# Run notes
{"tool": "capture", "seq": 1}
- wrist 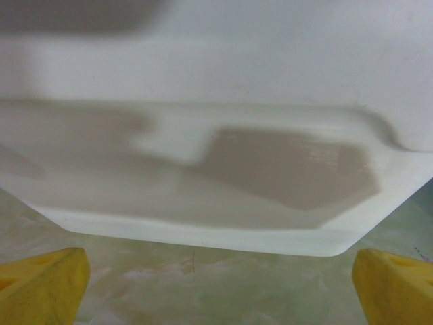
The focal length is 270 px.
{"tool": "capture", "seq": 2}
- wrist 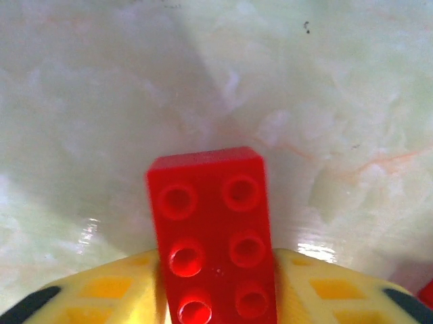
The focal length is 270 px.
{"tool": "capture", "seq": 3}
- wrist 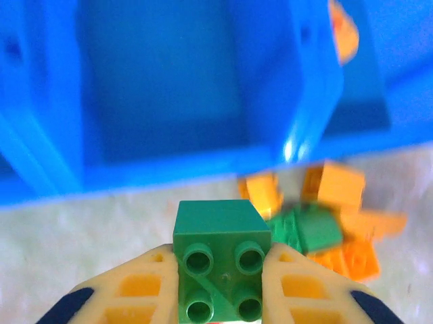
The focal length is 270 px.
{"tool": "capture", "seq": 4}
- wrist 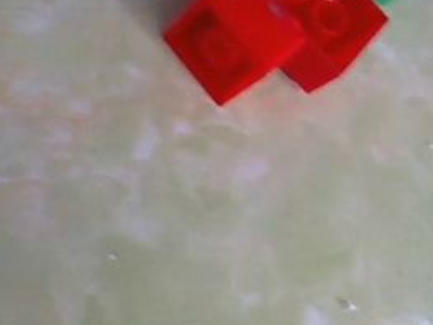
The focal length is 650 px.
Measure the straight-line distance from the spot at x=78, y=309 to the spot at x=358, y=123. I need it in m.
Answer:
About 0.126 meters
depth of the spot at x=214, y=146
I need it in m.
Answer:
About 0.222 meters
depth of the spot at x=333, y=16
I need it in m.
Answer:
About 0.230 meters
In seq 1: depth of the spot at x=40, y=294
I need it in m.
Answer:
About 0.071 meters
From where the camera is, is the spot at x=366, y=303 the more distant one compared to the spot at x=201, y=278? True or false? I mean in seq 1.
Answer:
False
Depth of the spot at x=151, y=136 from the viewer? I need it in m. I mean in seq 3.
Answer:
About 0.229 meters
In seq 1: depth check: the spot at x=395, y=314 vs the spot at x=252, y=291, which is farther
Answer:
The spot at x=252, y=291
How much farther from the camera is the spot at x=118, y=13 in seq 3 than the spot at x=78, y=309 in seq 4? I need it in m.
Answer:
0.048 meters
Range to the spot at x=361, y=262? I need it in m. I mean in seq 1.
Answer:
About 0.089 meters
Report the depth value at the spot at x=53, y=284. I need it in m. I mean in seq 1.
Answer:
About 0.076 meters
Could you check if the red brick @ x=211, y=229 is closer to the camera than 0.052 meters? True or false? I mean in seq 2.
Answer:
False
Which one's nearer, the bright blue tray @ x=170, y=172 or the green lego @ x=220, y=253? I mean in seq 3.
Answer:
The green lego
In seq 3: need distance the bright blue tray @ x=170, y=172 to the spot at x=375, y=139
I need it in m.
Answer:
About 0.157 meters
